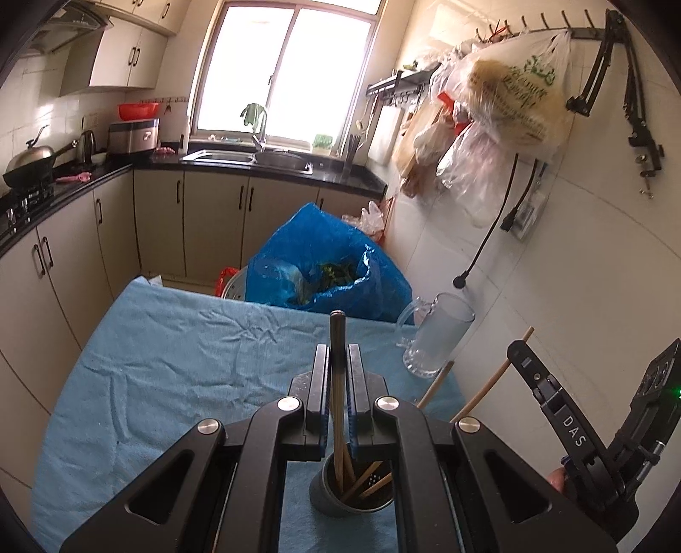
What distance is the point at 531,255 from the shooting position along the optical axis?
43.8 cm

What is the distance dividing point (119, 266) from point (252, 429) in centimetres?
162.2

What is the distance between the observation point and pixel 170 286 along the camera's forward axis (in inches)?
55.92

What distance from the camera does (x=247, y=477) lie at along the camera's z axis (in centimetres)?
4.8

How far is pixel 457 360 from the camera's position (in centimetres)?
63.2

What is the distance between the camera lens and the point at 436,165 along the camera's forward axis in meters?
0.779

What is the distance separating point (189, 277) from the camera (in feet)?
4.851

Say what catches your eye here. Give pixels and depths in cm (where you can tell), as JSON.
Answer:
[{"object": "dark wooden chopstick", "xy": [337, 336], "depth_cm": 11.6}, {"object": "dark cylindrical utensil holder", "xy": [336, 498]}, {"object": "crumpled blue plastic bag", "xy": [315, 255], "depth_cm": 76.3}, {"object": "wrinkled light-blue cloth", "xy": [170, 349], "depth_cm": 35.9}]

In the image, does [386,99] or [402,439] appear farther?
[386,99]

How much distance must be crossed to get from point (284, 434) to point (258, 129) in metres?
1.740

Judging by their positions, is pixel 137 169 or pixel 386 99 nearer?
pixel 137 169

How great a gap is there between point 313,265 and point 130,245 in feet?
4.168

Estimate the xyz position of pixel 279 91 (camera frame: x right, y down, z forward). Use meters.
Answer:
(-0.412, -1.360, 1.437)

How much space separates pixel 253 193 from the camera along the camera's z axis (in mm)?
1248

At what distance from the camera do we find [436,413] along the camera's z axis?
15.55 inches

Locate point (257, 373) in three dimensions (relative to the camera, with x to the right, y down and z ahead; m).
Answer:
(-0.127, 0.140, 0.381)

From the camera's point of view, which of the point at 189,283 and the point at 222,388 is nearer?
the point at 222,388

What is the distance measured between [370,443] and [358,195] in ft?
4.485
